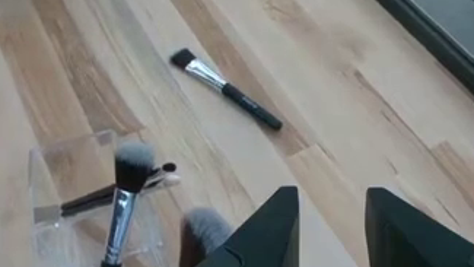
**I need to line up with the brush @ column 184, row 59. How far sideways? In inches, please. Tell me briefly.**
Maybe 4.3 inches to the left.

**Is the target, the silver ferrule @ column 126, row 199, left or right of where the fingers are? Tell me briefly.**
From what I can see, left.

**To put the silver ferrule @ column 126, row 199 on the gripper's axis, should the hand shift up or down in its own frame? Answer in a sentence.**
Go down.

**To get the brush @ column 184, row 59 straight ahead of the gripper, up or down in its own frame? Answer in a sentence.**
Move the gripper down.

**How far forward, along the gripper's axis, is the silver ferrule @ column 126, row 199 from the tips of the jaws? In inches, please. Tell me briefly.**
Roughly 5.2 inches.

